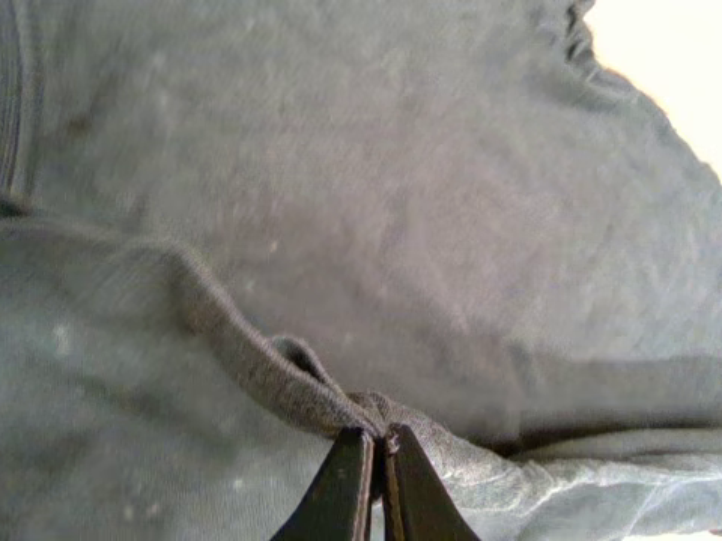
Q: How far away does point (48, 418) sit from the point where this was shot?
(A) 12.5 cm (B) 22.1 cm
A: A
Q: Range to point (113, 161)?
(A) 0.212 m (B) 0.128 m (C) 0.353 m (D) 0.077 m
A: B
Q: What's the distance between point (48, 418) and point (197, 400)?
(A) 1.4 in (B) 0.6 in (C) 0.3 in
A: A
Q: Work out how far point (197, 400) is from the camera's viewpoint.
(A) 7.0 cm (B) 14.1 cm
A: B
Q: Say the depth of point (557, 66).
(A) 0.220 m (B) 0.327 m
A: A
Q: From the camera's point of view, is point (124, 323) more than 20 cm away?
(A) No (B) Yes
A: A
